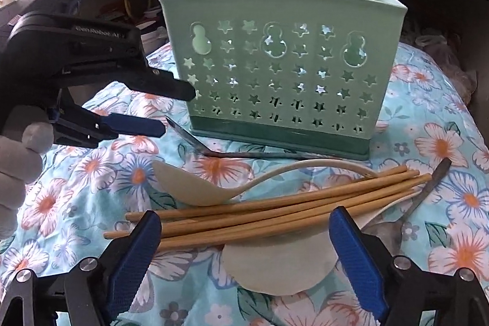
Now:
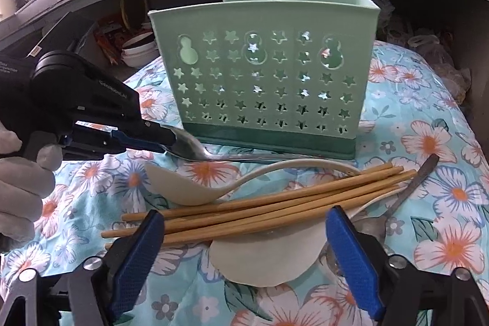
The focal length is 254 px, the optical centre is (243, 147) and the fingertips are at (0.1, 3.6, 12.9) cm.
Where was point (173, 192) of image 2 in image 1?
[181, 191]
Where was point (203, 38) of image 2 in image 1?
[218, 27]
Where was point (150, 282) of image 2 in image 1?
[157, 288]
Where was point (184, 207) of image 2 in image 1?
[193, 207]
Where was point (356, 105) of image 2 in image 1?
[375, 105]
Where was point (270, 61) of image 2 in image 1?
[289, 55]
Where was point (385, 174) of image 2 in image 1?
[400, 178]
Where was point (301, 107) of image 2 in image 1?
[318, 104]
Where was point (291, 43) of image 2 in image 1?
[313, 37]
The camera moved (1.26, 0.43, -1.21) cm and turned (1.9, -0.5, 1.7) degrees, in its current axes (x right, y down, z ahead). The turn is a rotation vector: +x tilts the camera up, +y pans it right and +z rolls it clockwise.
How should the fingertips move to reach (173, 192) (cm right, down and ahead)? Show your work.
In image 1: (181, 191)
Lens distortion: too large to triangulate
Estimated depth ~ 18.4 cm
Right of the camera ~ -5.3 cm
Down from the camera ~ 3.4 cm
Offset = (right, down, depth) - fingertips = (-5.3, 3.4, 18.4) - (0.1, 3.6, 12.9) = (-5.4, -0.2, 5.5) cm
Would closing now pinch that exact spot? no
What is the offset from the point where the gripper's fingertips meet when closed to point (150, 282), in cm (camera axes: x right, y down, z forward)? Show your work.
In image 1: (157, 288)
Lens distortion: large, but it has little effect on this depth
Corrected for the turn = (157, 288) rotated by (-1.9, 0.5, -1.7) degrees = (162, 301)
Parallax in y = 301 - 282 = 19 px
Pixels from centre = 301 - 147 = 154 px
Depth = (focal length * move down - pixels from centre * move ahead) / parallax = (254 * 0.43 - 154 * (-1.21)) / 19 = (109.22 - (-186.34)) / 19 = 295.56 / 19 = 15.6 cm
Right of the camera ~ -6.7 cm
Down from the camera ~ 9.8 cm
Offset = (right, down, depth) - fingertips = (-6.7, 9.8, 15.6) - (0.1, 3.6, 12.9) = (-6.8, 6.2, 2.7) cm
Would closing now pinch that exact spot? no
